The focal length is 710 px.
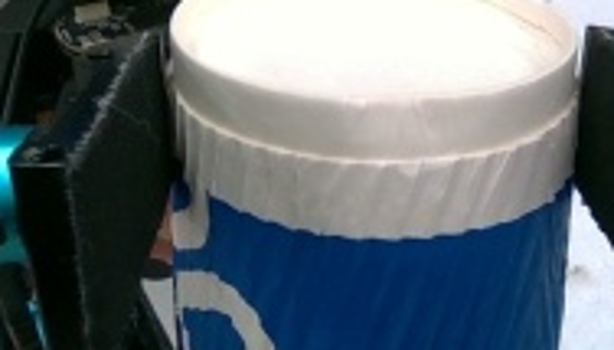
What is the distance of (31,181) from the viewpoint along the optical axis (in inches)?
2.70

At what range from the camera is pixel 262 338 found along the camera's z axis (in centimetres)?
9.1

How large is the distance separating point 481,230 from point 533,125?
1.4cm

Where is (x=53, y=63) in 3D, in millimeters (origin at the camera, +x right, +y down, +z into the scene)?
(-65, -29, 181)

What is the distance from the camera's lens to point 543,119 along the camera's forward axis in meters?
0.09

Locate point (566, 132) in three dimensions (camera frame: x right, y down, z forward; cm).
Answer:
(3.3, -0.6, 9.0)

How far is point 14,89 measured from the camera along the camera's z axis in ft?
0.55

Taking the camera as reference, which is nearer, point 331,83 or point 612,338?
point 331,83

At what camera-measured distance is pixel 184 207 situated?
97 mm

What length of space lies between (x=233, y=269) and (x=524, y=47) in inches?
1.89

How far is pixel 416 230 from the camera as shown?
0.264ft

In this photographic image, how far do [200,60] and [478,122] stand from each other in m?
0.03

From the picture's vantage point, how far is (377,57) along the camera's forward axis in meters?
0.09

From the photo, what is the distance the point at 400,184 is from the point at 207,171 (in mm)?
25

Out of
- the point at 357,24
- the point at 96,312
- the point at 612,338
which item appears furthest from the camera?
the point at 612,338

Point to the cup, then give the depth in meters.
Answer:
(377,233), 0.081 meters

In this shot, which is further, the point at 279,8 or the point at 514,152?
the point at 279,8

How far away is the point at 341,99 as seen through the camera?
7.6 centimetres
